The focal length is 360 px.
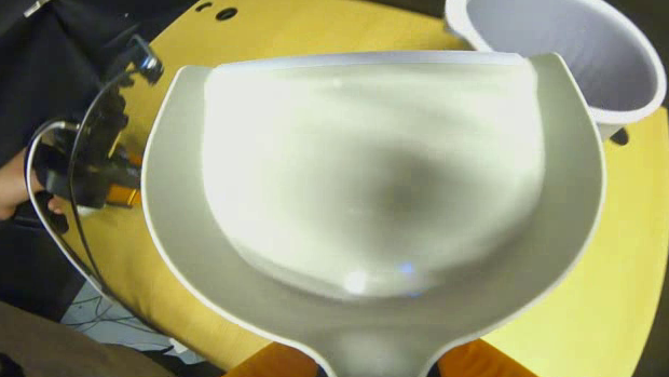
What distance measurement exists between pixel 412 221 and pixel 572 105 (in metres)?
0.10

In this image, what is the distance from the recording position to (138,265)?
0.45 meters

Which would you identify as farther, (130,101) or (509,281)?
(130,101)

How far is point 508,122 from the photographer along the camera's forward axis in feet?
0.51

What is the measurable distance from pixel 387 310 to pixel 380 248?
0.03 metres

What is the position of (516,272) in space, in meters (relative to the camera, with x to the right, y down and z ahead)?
(0.075, 0.042, 0.127)

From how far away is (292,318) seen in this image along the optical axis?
0.13 m

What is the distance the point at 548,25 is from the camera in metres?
0.32

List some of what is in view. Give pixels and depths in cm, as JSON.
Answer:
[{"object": "bin", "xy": [608, 59], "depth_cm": 28.5}]

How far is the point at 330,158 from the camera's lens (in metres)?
0.17

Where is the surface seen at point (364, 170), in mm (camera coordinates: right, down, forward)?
(14, -10, 168)

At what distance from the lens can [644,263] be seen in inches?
13.68

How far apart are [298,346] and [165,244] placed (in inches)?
2.82

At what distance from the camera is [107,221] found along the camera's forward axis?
48.2 cm

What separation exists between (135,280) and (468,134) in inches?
19.50

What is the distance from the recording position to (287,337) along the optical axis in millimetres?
114

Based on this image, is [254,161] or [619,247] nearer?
[254,161]

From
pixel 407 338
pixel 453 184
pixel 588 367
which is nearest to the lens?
pixel 407 338
